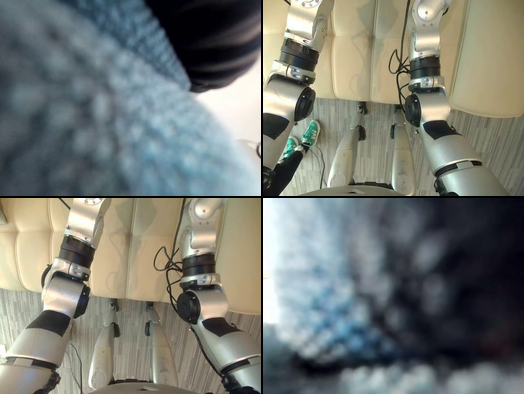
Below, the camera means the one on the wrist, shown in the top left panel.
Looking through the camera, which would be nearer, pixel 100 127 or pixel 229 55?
pixel 100 127

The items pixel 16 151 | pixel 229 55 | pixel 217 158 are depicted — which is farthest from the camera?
pixel 229 55

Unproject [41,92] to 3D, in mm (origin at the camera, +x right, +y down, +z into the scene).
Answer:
(-15, -1, 20)

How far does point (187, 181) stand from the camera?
42mm

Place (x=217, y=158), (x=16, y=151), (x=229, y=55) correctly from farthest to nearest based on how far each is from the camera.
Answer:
(x=229, y=55) → (x=217, y=158) → (x=16, y=151)

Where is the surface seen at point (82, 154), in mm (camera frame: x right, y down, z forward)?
(-9, 9, 21)

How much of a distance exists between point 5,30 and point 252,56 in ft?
0.411

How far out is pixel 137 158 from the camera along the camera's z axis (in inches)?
1.16

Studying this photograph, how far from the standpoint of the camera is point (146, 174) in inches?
1.12

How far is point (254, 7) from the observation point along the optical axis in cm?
6.4

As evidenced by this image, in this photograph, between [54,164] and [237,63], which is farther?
[237,63]

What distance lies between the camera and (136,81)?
0.040 m

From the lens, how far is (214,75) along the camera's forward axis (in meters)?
0.070

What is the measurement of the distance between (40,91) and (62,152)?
11 millimetres

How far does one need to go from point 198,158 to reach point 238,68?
8.1cm

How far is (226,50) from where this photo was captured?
0.081 metres

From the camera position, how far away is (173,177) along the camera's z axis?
0.033 metres

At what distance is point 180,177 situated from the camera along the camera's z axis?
1.52 inches

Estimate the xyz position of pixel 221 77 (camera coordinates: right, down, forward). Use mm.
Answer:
(52, -14, 73)

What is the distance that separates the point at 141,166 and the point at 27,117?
0.024 metres

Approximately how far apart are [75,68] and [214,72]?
0.240ft

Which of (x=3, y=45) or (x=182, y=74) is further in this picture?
(x=182, y=74)
